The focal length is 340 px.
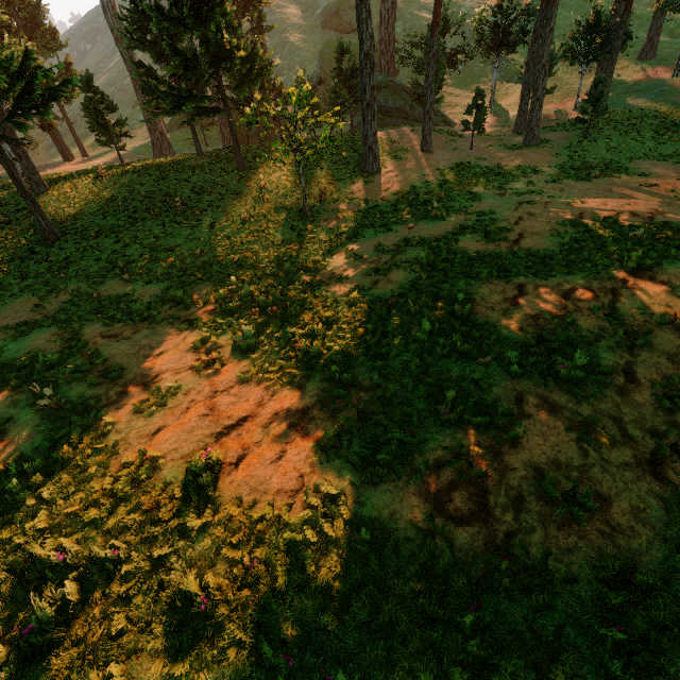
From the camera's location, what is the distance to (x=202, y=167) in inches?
855

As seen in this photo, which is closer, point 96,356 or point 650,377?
point 650,377

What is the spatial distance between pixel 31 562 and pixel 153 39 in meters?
30.0

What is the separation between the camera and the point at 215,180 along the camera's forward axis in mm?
20516

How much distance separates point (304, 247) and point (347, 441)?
10626mm

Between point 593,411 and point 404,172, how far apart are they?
18529 millimetres

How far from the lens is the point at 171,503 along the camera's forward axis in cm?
562

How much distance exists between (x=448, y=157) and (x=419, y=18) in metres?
38.8

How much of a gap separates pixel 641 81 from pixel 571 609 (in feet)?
149

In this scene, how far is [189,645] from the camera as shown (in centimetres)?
412

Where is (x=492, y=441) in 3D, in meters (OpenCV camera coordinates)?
(2.66, 1.77, 5.94)

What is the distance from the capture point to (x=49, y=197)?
20.0m

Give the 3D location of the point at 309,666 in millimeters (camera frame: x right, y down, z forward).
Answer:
(-339, 3662, 3811)

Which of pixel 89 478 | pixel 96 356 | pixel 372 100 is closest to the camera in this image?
pixel 89 478

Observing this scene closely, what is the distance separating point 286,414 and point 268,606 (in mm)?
3240

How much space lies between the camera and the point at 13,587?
16.1ft

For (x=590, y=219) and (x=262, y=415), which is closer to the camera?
(x=262, y=415)

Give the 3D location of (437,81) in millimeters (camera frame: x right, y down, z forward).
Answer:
(7810, -20783, 27312)

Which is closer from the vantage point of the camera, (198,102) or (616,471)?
(616,471)

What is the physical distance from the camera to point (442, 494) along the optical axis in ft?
17.3

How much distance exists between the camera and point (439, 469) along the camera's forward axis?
5621 mm

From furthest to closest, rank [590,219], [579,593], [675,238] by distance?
1. [590,219]
2. [675,238]
3. [579,593]

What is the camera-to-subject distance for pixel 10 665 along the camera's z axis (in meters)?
4.11
